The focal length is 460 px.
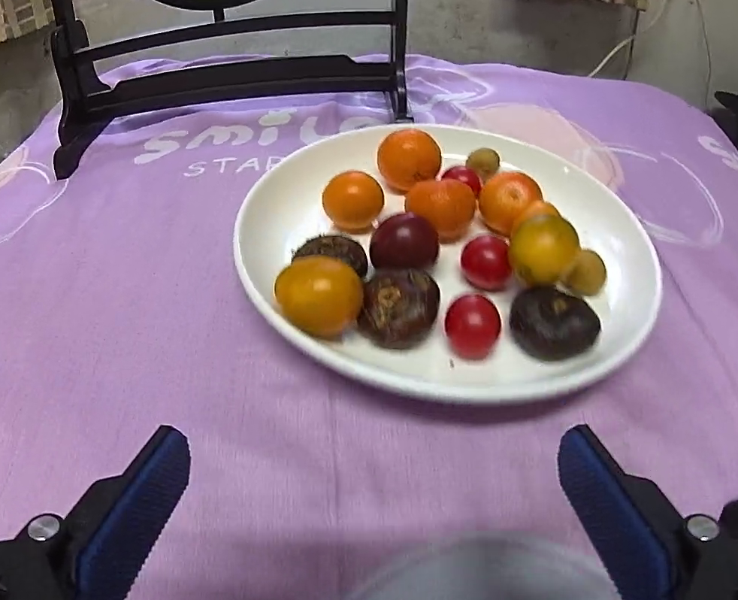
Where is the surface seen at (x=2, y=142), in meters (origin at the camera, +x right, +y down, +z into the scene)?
(-1.039, -0.449, 0.948)

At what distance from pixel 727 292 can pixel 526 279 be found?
0.592 feet

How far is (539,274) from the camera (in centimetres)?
22.6

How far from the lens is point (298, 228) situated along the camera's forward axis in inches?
11.59

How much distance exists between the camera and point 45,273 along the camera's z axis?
0.273 metres

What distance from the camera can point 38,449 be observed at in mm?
185

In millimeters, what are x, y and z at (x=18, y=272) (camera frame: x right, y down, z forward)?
(-262, -21, 272)

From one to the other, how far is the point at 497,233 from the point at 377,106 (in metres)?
0.231

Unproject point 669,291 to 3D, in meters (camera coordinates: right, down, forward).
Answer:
(0.203, -0.006, 0.266)

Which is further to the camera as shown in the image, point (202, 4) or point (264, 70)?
point (264, 70)

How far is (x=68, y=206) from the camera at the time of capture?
0.331 meters

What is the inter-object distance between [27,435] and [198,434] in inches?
4.04

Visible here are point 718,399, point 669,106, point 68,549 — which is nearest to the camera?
point 68,549

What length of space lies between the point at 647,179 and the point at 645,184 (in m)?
0.011

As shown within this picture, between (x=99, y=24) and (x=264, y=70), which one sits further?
(x=99, y=24)

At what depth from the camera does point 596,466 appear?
9.0 cm

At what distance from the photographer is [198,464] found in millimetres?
190

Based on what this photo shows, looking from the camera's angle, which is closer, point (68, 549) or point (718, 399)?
point (68, 549)

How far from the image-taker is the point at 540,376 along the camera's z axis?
0.701ft

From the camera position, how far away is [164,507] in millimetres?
94

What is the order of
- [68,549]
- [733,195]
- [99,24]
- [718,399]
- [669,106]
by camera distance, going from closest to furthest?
1. [68,549]
2. [718,399]
3. [733,195]
4. [669,106]
5. [99,24]

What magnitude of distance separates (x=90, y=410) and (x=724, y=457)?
0.337 metres

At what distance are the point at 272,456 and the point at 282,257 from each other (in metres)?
0.123
